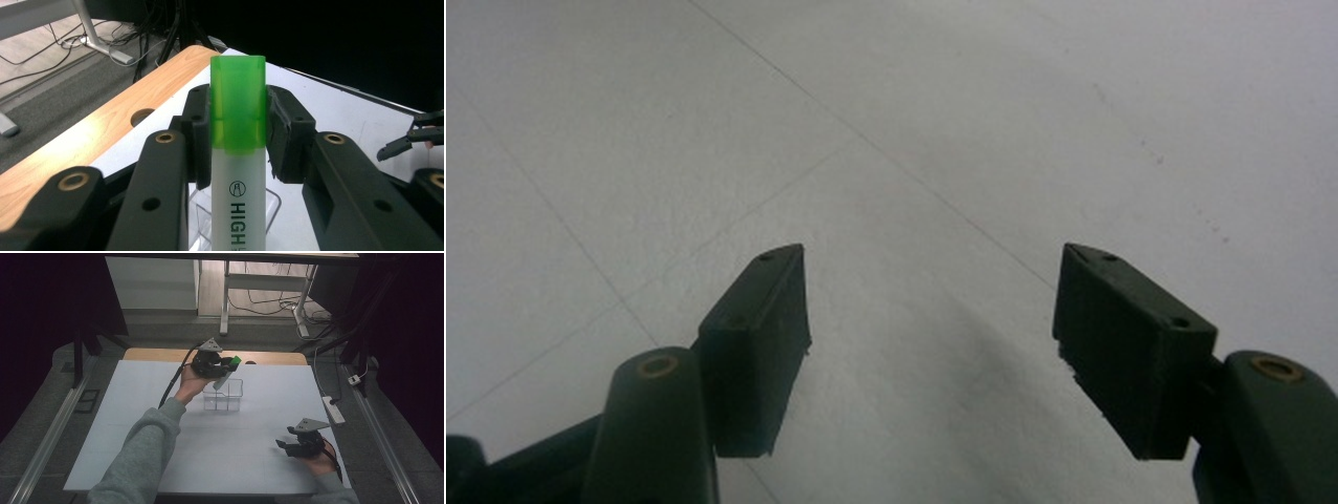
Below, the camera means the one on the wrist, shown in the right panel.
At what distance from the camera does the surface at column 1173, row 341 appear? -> 6.5 cm
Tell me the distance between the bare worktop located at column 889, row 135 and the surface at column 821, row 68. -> 4.4 cm
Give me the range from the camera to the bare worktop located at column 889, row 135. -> 16.7 cm
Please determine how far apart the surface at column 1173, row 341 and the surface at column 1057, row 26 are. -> 18.3 cm
